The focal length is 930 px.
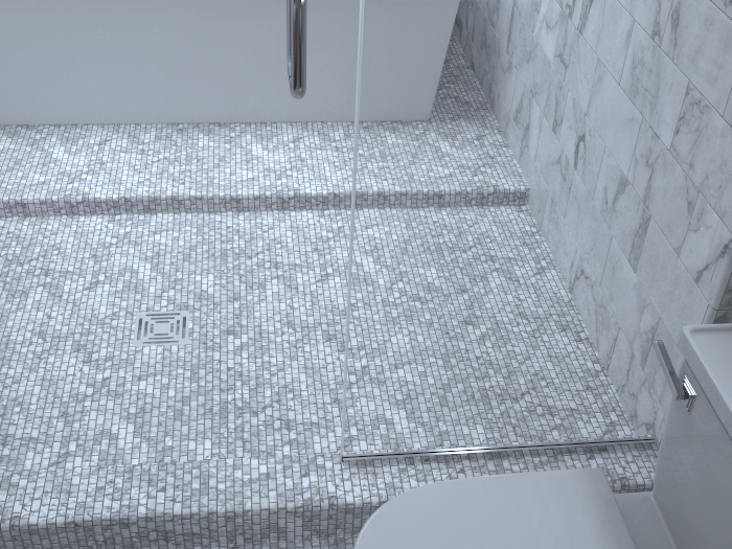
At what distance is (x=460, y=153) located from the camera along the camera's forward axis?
4.54m

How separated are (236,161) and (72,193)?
0.72m

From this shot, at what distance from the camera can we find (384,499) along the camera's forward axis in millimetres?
1919

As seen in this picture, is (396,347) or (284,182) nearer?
(396,347)

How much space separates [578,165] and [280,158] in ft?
4.47

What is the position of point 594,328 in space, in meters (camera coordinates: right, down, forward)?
(1.04, 0.25, 4.22)

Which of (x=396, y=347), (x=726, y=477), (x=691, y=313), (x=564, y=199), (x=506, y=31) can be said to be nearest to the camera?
(x=726, y=477)

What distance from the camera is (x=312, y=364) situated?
357 centimetres

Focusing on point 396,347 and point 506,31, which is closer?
point 396,347

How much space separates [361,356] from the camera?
12.1ft

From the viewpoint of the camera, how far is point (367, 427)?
3574 millimetres

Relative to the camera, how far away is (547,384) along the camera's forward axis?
405 cm

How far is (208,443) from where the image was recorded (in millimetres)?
3336

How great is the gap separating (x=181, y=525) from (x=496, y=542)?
750 mm

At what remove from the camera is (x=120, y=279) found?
11.9 feet

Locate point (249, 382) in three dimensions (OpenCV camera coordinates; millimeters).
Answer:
(-435, 403, 3456)

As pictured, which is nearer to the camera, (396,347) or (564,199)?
(396,347)

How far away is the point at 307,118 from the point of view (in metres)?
4.46

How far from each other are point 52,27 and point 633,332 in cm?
291

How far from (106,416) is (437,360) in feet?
4.38

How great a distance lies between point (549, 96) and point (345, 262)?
1346 mm

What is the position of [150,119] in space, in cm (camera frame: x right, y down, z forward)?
(-99, -71, 428)

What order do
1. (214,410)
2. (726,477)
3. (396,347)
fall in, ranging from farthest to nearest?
(396,347), (214,410), (726,477)
